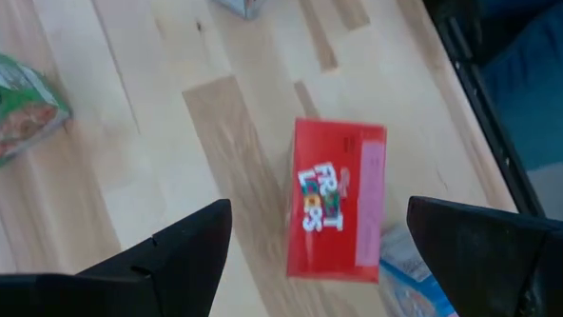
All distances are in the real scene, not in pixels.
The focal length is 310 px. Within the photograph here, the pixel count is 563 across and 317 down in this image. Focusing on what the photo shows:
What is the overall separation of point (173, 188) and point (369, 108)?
182mm

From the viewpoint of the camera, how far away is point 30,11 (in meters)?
0.263

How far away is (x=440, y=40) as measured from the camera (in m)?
0.279

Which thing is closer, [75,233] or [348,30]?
[75,233]

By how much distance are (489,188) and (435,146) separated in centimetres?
6.2

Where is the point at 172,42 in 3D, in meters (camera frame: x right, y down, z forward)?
(-0.094, -0.100, 0.268)

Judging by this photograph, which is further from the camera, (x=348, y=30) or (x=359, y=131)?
(x=348, y=30)

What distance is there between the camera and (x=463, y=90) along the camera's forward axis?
27.7cm

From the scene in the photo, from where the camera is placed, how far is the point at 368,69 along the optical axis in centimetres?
27.5

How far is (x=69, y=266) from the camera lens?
0.800ft

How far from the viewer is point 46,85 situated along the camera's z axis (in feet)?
0.811

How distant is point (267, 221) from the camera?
257mm

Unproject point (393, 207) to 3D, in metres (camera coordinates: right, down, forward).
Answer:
(0.097, 0.042, 0.263)

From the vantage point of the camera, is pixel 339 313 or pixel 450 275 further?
pixel 339 313

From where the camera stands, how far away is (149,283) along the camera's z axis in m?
0.059

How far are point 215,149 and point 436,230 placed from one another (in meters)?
0.203

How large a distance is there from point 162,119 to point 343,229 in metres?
0.190
